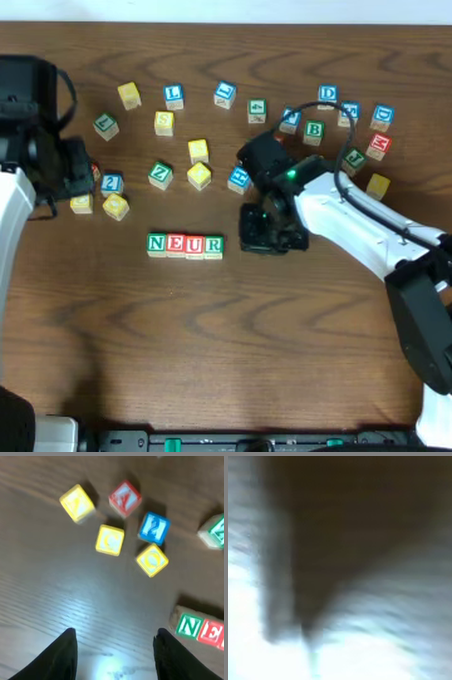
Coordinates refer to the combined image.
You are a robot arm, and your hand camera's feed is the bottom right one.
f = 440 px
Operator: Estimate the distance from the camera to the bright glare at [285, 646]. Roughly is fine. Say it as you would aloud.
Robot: eleven centimetres
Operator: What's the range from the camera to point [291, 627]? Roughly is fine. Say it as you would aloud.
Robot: eleven centimetres
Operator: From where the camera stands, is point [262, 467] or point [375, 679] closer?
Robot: point [262, 467]
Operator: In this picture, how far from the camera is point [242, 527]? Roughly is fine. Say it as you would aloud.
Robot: nine centimetres
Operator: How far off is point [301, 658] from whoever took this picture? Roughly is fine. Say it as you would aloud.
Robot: eleven centimetres
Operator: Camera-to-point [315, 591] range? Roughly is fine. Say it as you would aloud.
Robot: ten centimetres
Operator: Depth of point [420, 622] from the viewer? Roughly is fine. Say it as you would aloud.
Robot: ten centimetres
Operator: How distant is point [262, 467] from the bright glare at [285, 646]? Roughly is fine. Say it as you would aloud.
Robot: four centimetres
